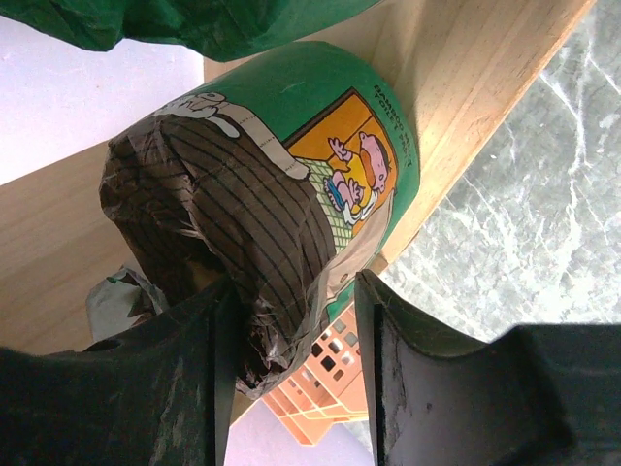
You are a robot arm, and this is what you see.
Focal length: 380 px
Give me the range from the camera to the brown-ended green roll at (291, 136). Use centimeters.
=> 11.5
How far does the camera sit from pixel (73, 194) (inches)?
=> 9.4
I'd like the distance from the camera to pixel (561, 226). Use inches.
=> 9.2
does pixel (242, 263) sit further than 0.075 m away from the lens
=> yes
